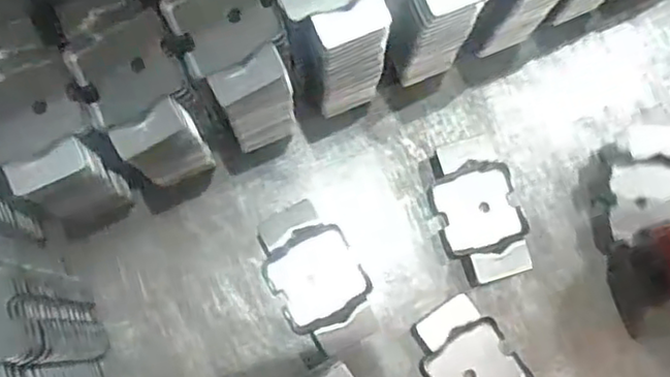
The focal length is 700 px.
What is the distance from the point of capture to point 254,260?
0.448m

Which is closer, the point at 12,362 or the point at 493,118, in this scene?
the point at 12,362

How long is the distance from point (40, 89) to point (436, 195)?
24.6 centimetres

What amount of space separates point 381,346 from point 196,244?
0.443 ft

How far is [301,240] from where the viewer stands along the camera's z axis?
43.5 cm

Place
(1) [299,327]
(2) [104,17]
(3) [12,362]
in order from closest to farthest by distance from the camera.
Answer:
(3) [12,362] → (2) [104,17] → (1) [299,327]

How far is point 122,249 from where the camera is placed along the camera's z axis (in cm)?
44.7

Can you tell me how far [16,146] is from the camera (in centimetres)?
36.2

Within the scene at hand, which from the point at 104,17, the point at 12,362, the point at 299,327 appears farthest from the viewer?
the point at 299,327

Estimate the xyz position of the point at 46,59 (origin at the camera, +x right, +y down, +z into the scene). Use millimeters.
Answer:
(-153, -69, 368)

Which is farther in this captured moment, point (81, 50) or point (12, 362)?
point (81, 50)

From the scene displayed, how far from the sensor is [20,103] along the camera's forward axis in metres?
0.364

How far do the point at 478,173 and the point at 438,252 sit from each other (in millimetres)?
59

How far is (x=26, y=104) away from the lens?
1.197ft

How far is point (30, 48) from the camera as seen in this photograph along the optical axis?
1.202 feet

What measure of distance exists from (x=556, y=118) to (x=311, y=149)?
6.64 inches

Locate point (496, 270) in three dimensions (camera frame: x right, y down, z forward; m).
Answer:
(0.100, 0.050, 0.434)

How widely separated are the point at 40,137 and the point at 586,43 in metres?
0.359

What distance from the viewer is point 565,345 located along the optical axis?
44.9cm

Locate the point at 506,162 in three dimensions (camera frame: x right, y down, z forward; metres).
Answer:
(0.114, -0.017, 0.466)

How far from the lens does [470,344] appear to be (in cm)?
44.0

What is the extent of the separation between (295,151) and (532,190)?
15.9 cm

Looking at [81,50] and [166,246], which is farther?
[166,246]
